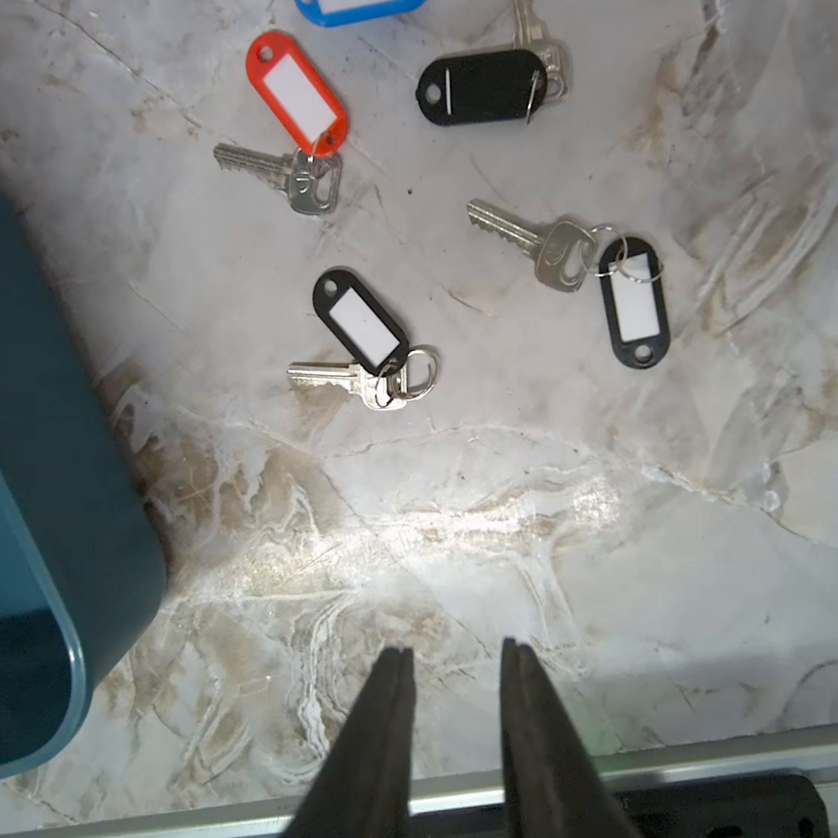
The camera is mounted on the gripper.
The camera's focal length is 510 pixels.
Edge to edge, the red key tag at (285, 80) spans 2 centimetres.
